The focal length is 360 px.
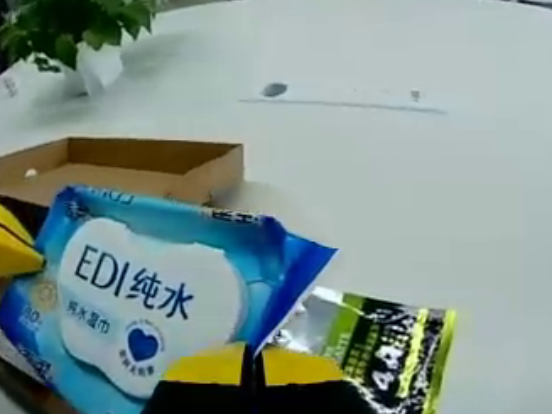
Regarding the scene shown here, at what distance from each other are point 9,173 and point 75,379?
0.372 meters

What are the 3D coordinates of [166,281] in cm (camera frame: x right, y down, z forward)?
(-4.6, 3.2, 14.4)

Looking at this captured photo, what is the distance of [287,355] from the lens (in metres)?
0.103

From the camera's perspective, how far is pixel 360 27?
0.654 m

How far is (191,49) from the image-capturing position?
2.451ft

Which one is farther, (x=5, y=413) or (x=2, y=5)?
(x=2, y=5)

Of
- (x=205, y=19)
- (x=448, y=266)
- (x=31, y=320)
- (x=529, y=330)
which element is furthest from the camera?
(x=205, y=19)

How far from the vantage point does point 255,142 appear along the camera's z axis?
446 mm

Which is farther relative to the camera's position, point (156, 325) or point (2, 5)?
point (2, 5)

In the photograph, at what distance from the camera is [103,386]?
0.441 feet

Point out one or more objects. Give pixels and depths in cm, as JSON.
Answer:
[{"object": "white table", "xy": [519, 142], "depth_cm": 35.4}]

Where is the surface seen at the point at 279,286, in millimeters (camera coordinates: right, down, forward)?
(1, 29, 129)

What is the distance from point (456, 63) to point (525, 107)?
15.1cm

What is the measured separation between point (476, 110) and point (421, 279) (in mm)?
272

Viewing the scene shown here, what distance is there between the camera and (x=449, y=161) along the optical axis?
0.358 m

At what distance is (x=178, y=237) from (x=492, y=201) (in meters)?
0.305

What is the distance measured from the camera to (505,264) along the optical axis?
0.263 meters

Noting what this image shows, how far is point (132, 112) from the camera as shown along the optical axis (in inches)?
23.04
